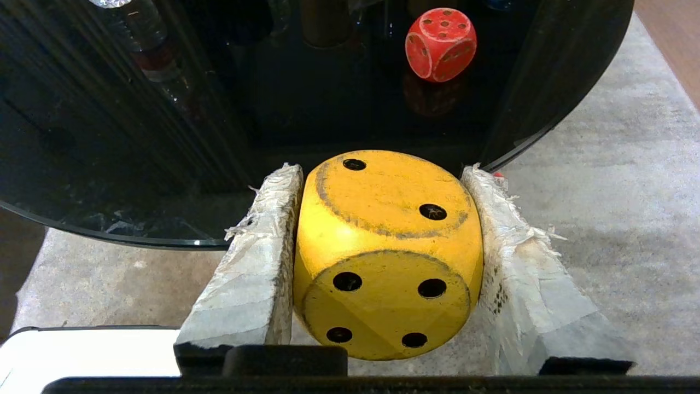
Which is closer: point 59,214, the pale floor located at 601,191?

point 59,214

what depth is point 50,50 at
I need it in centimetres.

40.9 centimetres

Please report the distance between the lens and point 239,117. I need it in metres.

0.342 metres

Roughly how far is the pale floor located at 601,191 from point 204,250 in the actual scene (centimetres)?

81.3 centimetres

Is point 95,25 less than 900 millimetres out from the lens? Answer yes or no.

yes

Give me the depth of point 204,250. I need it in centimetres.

28.6 centimetres

